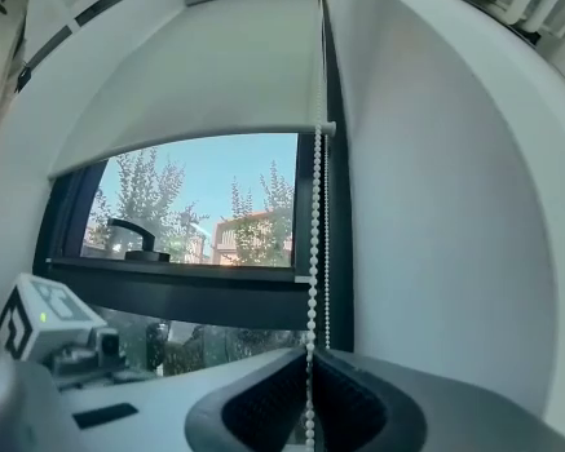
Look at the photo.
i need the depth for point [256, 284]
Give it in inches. Approximately 11.7 inches
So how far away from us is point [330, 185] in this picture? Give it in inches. Approximately 11.5 inches
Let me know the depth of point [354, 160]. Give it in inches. Approximately 10.6 inches
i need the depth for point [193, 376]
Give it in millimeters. Approximately 63 millimeters
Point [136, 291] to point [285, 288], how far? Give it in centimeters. Approximately 28.7 centimeters
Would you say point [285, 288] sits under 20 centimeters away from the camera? No
